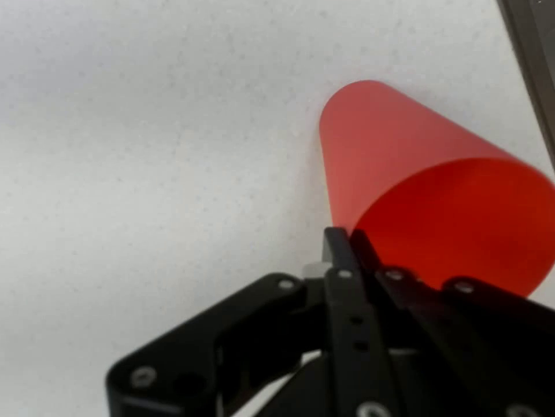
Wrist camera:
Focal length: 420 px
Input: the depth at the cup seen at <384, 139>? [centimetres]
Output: 18.8 centimetres
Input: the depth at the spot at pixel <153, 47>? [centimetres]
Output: 27.6 centimetres
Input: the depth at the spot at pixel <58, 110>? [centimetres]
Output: 29.2 centimetres
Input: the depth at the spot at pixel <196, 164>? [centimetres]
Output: 31.2 centimetres
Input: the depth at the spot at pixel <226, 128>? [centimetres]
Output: 30.1 centimetres
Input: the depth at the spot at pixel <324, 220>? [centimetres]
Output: 33.5 centimetres
